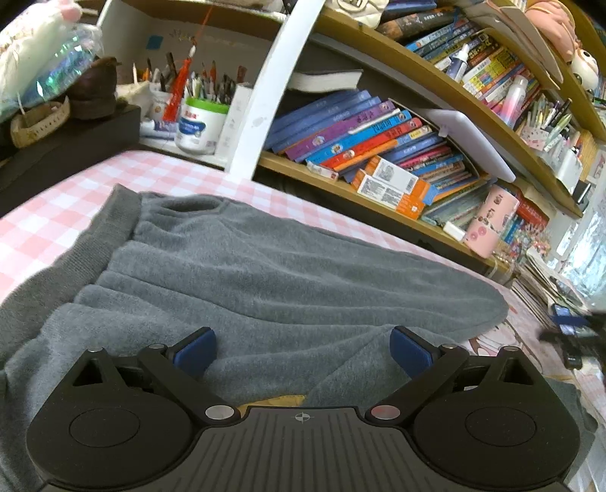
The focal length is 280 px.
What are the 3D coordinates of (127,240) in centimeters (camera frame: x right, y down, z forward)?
(-12.3, -1.2, 16.8)

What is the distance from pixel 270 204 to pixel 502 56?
633mm

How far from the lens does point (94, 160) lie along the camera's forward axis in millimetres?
281

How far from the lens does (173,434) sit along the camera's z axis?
4.7cm

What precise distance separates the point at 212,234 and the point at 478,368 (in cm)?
19.0

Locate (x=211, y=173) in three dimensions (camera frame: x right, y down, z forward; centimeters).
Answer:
(-14.3, -13.1, 40.1)

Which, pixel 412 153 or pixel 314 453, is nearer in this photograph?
pixel 314 453

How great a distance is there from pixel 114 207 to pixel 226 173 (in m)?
0.265

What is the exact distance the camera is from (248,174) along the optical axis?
1.423 ft

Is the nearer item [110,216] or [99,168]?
[110,216]

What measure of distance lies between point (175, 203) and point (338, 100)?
38.5cm

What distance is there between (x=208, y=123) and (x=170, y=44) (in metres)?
0.383

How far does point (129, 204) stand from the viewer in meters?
0.192

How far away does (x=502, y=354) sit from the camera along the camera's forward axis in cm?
7.7

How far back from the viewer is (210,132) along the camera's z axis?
45.0 cm

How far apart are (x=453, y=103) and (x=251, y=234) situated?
0.523m

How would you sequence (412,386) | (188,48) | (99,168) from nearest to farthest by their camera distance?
(412,386) < (99,168) < (188,48)

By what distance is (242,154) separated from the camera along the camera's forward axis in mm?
417

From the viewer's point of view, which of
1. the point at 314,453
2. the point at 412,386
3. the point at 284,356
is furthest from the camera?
the point at 284,356

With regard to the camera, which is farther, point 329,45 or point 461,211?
point 461,211

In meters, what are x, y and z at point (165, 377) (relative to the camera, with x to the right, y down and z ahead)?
(-0.041, 0.035, 0.070)

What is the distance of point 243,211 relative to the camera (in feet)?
0.887

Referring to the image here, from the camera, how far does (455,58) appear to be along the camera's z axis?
1.284 feet
